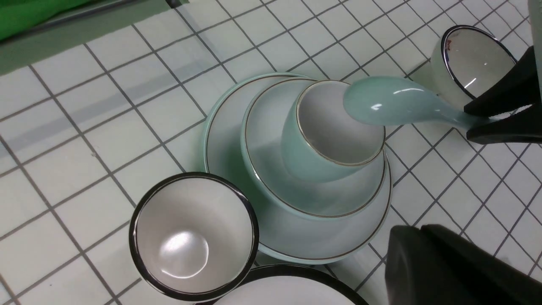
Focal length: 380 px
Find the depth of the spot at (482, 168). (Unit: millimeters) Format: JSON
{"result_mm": 430}

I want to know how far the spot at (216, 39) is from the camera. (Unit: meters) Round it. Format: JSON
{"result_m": 0.38}

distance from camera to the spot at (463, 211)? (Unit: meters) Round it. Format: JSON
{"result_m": 0.40}

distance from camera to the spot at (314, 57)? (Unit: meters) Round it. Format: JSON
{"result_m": 0.41}

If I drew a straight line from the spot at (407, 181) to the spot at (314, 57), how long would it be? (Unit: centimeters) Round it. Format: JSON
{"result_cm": 16}

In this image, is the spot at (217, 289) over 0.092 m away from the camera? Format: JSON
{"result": true}

